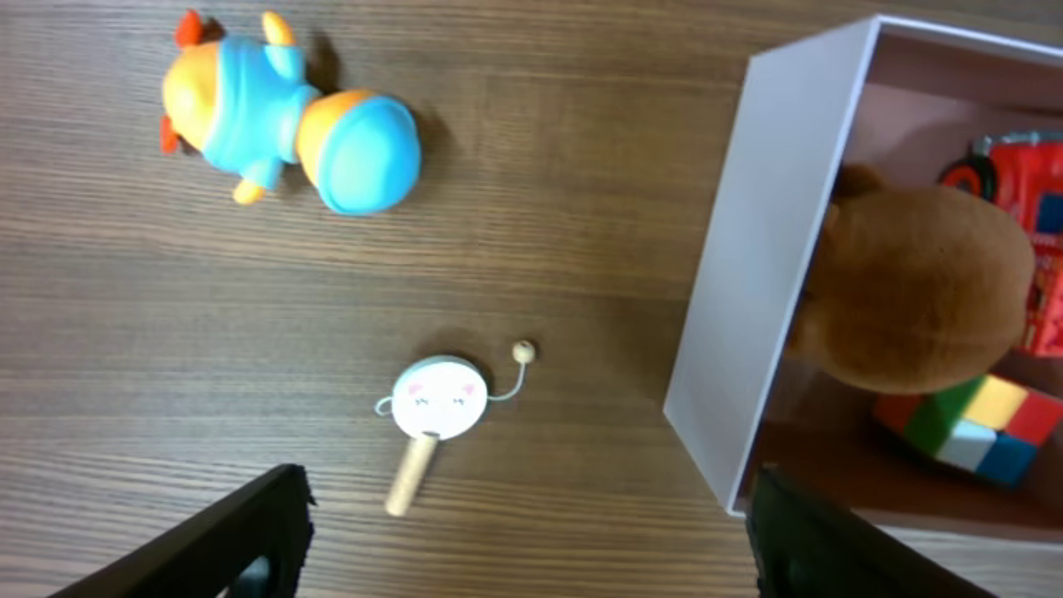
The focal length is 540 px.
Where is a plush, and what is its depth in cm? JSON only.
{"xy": [909, 318], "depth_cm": 21.3}
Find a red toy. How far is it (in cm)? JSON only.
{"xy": [1009, 171], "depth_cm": 24.3}
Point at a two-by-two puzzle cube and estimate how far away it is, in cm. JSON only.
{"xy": [980, 424], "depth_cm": 26.4}
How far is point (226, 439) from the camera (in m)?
0.30
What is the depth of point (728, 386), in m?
0.23
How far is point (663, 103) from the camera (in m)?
0.26
